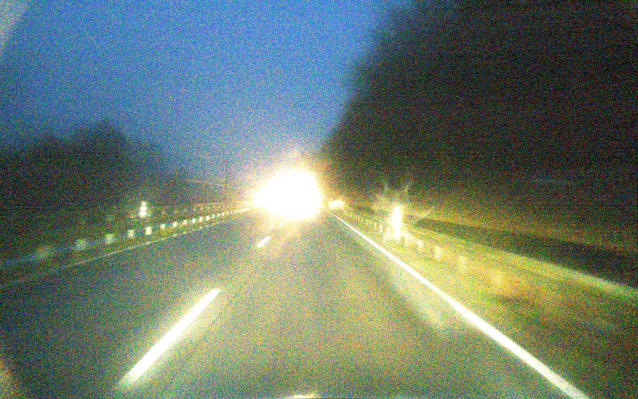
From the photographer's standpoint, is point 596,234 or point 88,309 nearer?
point 88,309

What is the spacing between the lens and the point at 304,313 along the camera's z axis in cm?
685

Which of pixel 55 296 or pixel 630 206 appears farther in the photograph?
pixel 630 206

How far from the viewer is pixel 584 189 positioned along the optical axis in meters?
10.8

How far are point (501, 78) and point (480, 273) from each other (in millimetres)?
13489

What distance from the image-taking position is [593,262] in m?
8.16

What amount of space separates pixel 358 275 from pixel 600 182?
5022mm

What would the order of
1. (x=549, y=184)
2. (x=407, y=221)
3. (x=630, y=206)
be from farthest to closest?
1. (x=407, y=221)
2. (x=549, y=184)
3. (x=630, y=206)

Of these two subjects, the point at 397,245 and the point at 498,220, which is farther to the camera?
the point at 397,245

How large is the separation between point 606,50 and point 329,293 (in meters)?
8.81

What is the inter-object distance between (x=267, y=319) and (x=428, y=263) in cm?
588

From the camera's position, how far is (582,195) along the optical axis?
10.5 metres

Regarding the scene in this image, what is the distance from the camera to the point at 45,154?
43385mm

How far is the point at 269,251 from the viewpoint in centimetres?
1458

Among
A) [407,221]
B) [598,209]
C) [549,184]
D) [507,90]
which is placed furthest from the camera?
[407,221]

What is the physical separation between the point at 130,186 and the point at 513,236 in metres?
12.7

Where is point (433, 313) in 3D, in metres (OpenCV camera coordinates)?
(1.45, 1.49, 7.14)

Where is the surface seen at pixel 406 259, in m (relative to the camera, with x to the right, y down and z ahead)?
(1.95, 1.41, 12.67)

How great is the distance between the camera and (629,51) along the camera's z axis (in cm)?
1388

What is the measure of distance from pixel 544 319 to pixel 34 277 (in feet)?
27.8

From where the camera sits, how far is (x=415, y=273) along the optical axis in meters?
11.0

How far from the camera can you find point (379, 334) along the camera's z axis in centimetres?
601

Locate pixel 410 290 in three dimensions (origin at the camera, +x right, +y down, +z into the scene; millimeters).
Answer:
(1379, 1432, 8555)
